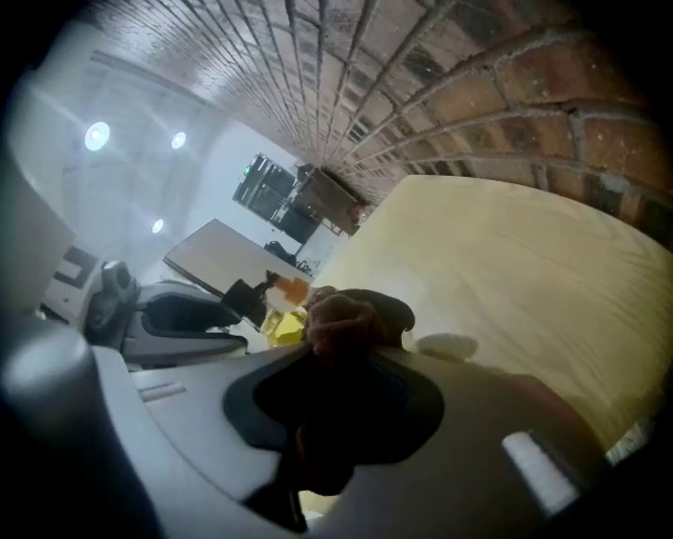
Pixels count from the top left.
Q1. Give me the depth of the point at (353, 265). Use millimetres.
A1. 415 millimeters

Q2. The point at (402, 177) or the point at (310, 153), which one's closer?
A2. the point at (402, 177)

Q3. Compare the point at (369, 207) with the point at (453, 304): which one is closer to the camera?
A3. the point at (453, 304)

